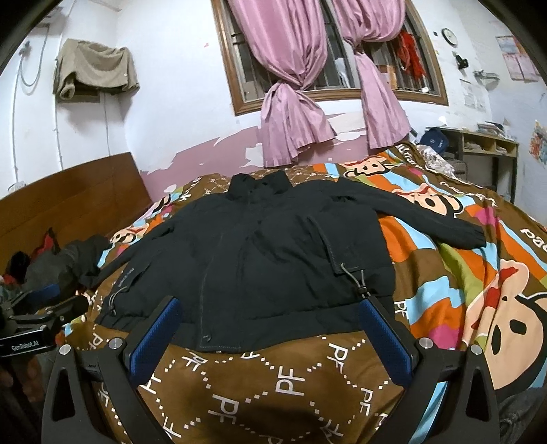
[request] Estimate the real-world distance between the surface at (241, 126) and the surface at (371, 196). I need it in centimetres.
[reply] Approximately 113.1 centimetres
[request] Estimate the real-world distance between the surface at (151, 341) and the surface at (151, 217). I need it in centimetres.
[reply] Approximately 114.9 centimetres
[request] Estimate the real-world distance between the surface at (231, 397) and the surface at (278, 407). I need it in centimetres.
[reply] Approximately 4.2 centimetres
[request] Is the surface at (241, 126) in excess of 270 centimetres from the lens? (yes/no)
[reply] No
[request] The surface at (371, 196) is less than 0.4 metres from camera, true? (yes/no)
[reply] No
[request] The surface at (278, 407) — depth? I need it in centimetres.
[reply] Approximately 12.8 centimetres
